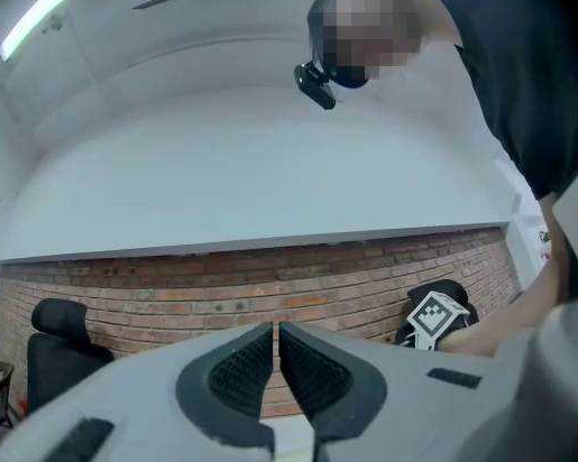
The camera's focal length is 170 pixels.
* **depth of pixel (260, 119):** 1.087 m.
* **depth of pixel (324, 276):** 0.728 m.
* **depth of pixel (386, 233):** 0.761 m.
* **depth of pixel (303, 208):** 0.722 m.
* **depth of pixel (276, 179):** 0.789 m.
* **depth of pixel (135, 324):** 0.503 m.
